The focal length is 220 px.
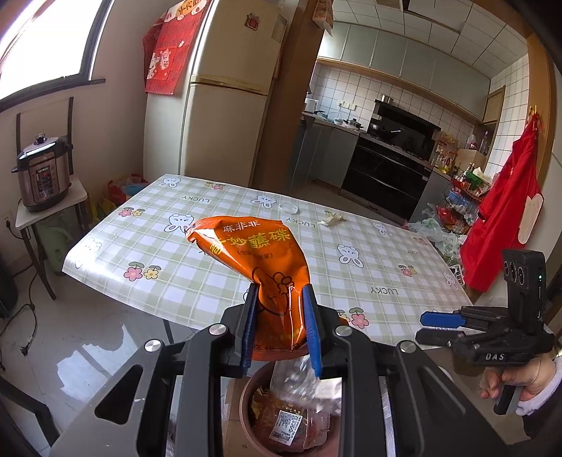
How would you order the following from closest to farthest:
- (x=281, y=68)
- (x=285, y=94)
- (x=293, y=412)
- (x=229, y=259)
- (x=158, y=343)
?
(x=158, y=343), (x=229, y=259), (x=293, y=412), (x=281, y=68), (x=285, y=94)

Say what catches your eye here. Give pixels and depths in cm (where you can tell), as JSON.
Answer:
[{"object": "brown waste bin", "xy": [246, 408], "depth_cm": 29.6}, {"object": "tabletop", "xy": [176, 267], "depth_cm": 40.8}, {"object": "clear plastic tray", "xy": [299, 381]}, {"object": "crumpled pale scrap", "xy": [332, 220], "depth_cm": 73.4}, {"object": "small clear lid", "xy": [290, 207]}, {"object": "orange snack bag", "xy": [258, 260], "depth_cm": 13.0}]

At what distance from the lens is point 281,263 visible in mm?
137

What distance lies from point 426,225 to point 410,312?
142.1 cm

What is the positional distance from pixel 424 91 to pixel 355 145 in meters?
1.196

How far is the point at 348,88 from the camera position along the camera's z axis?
2367 mm

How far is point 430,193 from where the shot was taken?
6.262 feet

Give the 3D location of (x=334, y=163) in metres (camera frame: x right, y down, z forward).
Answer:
(0.644, -0.823, 2.389)

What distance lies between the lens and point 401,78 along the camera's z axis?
173.5cm

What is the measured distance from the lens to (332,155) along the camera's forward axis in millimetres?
2358

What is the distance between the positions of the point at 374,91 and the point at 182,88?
2.609m

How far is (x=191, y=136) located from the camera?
2.474ft

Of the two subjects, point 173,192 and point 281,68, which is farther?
point 281,68

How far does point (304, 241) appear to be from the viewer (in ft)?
1.971

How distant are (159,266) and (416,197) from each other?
2.466m

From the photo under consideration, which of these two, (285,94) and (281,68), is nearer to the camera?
(281,68)

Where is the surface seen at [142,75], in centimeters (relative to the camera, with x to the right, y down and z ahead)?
(-79.8, -91.7, 80.5)

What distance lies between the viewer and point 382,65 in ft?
5.777
